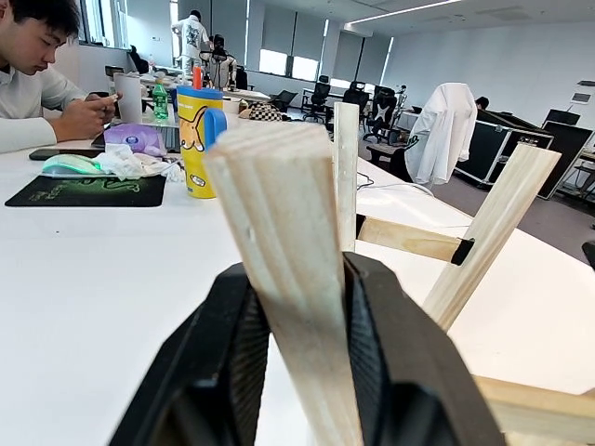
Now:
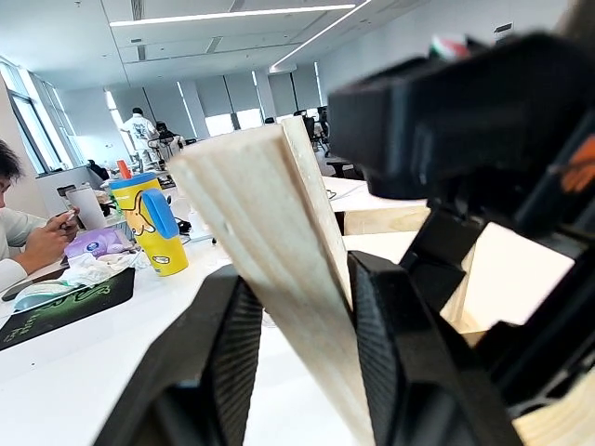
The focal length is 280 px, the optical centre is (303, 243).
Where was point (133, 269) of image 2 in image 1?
[164, 179]
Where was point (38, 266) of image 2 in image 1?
[69, 137]
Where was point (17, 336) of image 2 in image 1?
[42, 199]
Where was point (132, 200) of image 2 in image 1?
[194, 112]
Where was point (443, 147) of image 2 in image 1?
moved
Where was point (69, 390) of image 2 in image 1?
[92, 269]
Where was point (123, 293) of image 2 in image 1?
[151, 197]
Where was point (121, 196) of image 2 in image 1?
[184, 104]
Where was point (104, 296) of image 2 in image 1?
[133, 194]
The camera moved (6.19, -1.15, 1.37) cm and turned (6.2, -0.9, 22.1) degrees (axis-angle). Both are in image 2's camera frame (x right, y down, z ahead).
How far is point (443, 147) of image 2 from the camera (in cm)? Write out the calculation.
In image 1: it moved, so can't triangulate
Estimated depth: about 6.8 cm
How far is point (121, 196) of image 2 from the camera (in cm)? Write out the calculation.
In image 1: (184, 104)
Lens distortion: small
With the camera's turn undone = (184, 104) rotated by (-6.2, 0.9, -22.1) degrees = (157, 191)
Parallax in x = 157 - 121 = 36 px
Pixels from centre = 157 - 303 = -146 px
Depth = (focal length * move right - pixels from centre * move ahead) / parallax = (280 * 6.19 - (-146) * 1.37) / 36 = (1733.2 - (-200.02)) / 36 = 1933.22 / 36 = 53.7 cm
